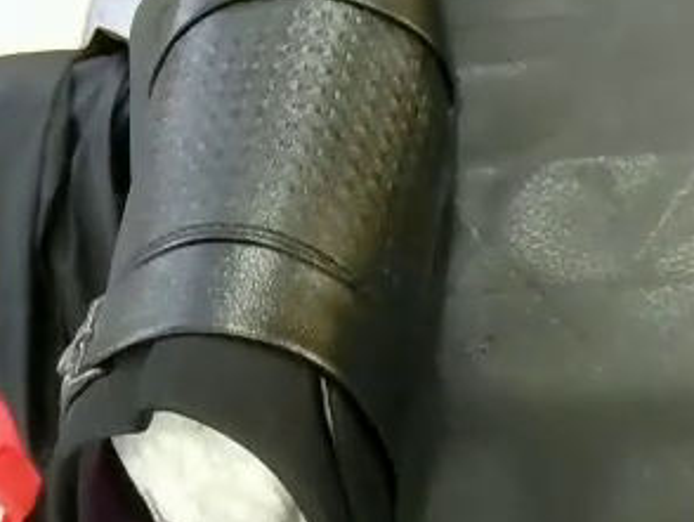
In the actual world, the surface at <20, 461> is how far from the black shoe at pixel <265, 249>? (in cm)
approximately 64.0 centimeters
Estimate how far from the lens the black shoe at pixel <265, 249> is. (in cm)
approximately 16.9 centimeters
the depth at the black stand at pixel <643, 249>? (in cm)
approximately 21.6 centimeters
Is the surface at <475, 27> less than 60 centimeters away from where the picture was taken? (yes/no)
yes
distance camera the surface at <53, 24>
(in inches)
approximately 71.2 inches
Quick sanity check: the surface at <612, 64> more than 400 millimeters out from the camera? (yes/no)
no
